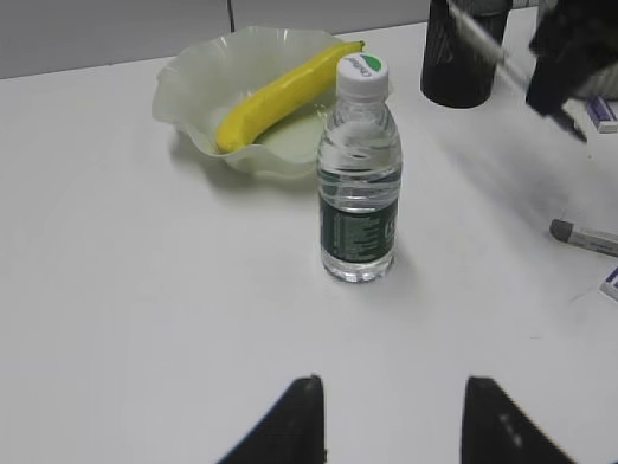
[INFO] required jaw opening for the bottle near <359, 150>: 2.2 in
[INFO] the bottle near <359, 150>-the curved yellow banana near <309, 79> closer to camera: The bottle
